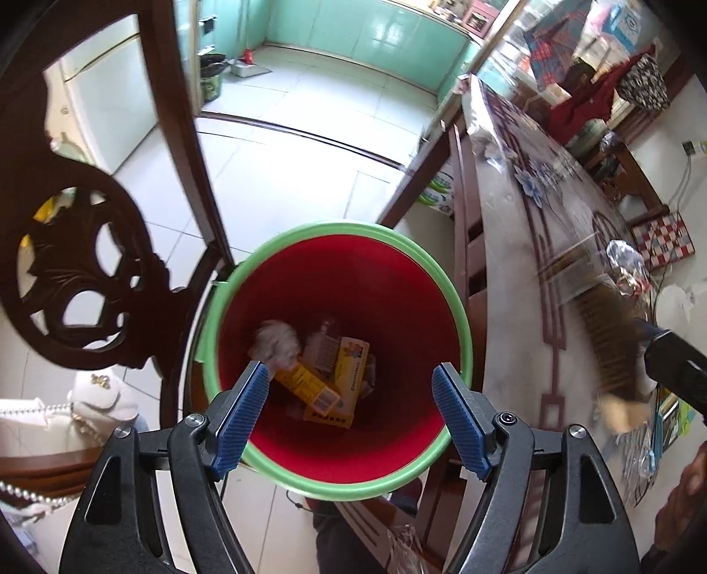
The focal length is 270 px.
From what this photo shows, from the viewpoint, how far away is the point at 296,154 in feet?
3.78

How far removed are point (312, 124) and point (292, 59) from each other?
1.05 m

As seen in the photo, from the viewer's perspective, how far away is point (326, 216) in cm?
106.4

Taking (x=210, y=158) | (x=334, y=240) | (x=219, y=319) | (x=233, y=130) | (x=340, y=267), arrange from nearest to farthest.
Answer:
(x=219, y=319) → (x=334, y=240) → (x=340, y=267) → (x=210, y=158) → (x=233, y=130)

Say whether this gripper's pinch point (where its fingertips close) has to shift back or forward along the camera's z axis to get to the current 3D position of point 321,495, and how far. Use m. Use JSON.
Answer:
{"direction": "forward", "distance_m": 0.025}

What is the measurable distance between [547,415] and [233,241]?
39.31 inches

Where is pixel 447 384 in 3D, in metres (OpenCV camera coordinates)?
(0.040, 0.038, 0.099)

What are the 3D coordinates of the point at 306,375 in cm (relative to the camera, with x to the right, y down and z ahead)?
(-5.2, 10.5, 32.0)

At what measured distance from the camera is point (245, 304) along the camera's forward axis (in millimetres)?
244

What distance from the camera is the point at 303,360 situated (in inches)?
14.86

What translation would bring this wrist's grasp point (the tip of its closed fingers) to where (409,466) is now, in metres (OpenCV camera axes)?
(0.051, 0.111, 0.056)

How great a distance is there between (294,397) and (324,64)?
7.846 ft

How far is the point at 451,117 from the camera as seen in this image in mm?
493

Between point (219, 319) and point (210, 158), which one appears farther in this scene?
point (210, 158)

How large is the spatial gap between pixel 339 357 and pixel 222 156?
3.668ft

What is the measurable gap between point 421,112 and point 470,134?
5.773ft

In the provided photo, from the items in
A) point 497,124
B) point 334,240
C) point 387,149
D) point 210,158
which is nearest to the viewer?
point 334,240

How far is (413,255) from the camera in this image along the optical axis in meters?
0.26

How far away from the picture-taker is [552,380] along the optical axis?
0.17 metres

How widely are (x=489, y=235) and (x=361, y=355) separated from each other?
25.6 cm

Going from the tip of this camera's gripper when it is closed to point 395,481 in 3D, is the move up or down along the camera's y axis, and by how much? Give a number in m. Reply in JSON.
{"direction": "down", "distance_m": 0.116}

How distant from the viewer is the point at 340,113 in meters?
1.38

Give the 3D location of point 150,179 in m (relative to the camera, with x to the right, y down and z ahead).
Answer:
(-0.890, -0.500, 0.902)

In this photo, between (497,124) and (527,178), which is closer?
(527,178)

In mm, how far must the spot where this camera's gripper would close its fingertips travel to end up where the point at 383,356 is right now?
287

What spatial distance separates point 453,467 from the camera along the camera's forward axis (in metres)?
0.21
